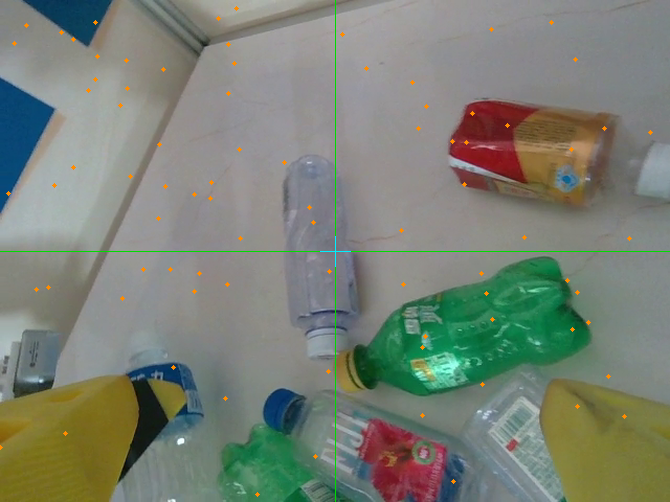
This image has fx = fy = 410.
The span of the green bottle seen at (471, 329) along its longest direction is 155mm.
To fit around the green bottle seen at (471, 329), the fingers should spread 57mm.
